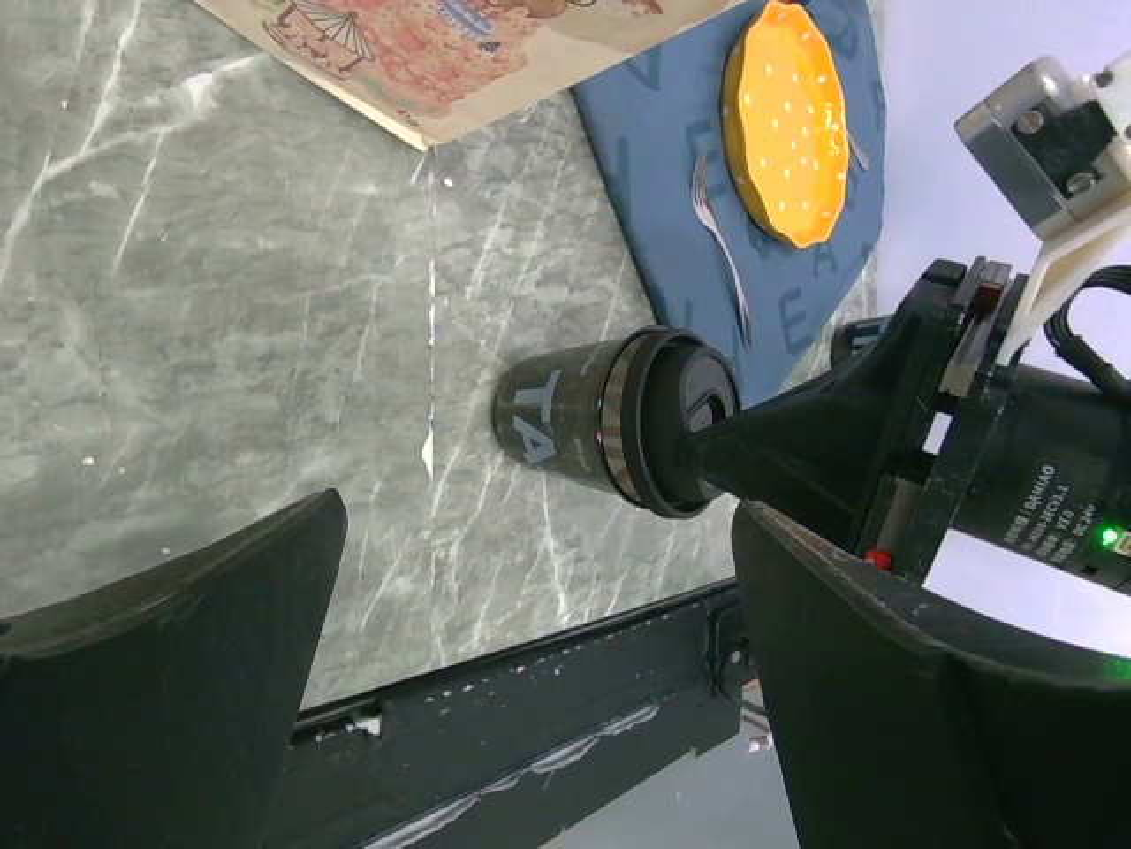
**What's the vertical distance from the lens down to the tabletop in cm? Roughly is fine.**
It's 30cm up.

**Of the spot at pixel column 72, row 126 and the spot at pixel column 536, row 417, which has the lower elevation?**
It's the spot at pixel column 72, row 126.

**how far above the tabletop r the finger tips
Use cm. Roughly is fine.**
The drop is 19cm.

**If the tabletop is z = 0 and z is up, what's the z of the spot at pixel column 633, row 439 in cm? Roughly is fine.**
It's 11cm up.

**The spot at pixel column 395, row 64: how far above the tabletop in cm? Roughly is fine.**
It's 5cm up.

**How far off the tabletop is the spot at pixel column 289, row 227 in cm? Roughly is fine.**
It's 0cm up.

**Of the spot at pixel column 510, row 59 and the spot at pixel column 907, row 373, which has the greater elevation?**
The spot at pixel column 907, row 373 is higher.

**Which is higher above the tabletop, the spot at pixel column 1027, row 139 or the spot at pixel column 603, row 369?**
It's the spot at pixel column 1027, row 139.

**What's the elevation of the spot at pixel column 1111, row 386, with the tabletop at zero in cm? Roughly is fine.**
Its height is 27cm.

